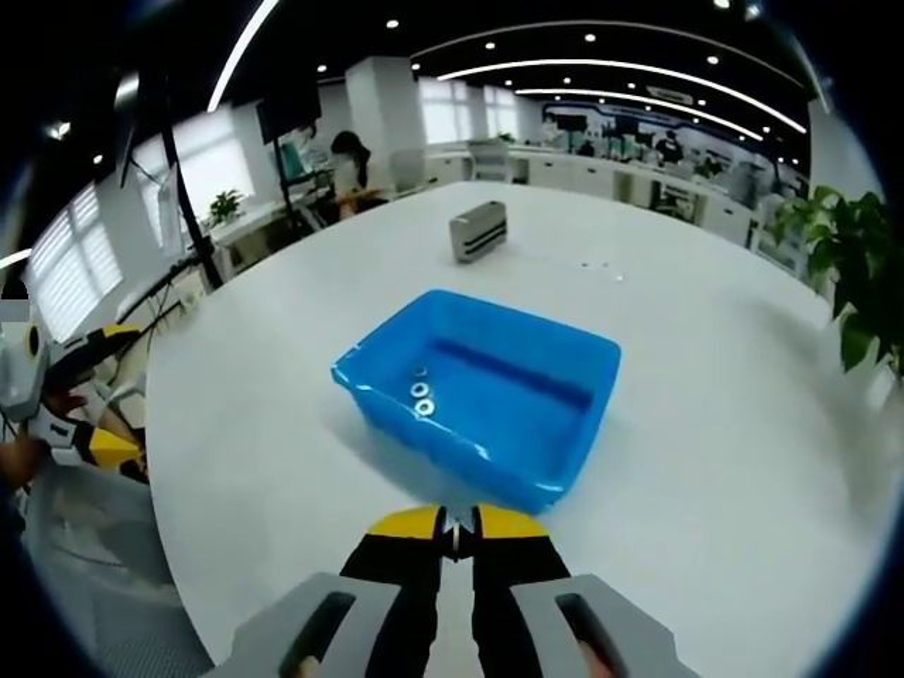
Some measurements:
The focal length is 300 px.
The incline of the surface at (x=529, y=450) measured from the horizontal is 0°.
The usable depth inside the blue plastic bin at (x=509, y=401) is 0.052 m.
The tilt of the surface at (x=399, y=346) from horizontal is 85°.
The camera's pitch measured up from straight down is 51°.
